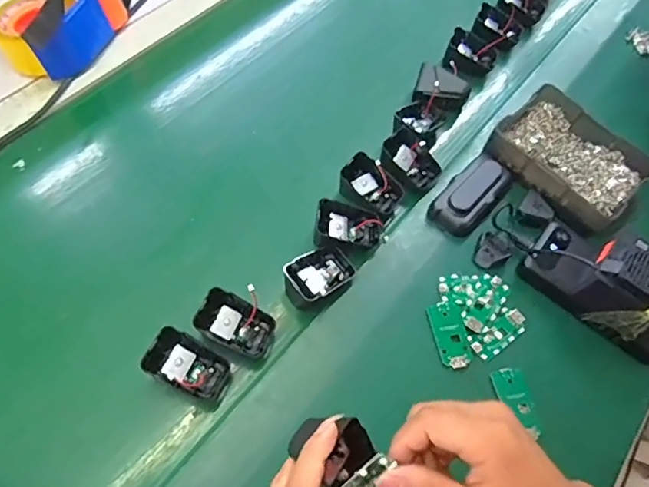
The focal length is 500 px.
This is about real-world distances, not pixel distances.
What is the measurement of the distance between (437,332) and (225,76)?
41.9 cm

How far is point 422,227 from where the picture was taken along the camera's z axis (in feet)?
1.797

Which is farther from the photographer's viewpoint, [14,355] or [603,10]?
[603,10]

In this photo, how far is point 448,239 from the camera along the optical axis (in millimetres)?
542

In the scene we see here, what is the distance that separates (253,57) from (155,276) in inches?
12.70

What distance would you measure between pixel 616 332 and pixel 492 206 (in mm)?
172

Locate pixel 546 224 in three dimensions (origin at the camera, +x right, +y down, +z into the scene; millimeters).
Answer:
(241, -20, 546)

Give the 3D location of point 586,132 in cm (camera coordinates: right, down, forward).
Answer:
(31.3, -13.2, 60.0)

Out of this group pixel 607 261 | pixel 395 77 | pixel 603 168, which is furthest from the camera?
pixel 395 77

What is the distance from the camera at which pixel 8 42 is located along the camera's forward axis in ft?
1.937

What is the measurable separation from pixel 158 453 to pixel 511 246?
39.4cm

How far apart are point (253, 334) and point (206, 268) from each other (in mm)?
127

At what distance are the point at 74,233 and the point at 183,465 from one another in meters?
0.274

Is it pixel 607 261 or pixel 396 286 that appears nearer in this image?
pixel 607 261

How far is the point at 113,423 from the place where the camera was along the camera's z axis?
45.9cm

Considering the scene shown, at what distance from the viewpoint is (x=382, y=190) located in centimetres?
54.5

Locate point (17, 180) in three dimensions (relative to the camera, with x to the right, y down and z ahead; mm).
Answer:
(-335, -68, 547)

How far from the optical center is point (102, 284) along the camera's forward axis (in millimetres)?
526

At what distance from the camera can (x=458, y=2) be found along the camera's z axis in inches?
29.18

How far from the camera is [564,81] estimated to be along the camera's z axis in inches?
28.02

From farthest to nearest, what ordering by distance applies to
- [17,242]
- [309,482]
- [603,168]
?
[603,168] → [17,242] → [309,482]

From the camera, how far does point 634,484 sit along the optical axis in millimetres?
1094

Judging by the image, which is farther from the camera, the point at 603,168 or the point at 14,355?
the point at 603,168
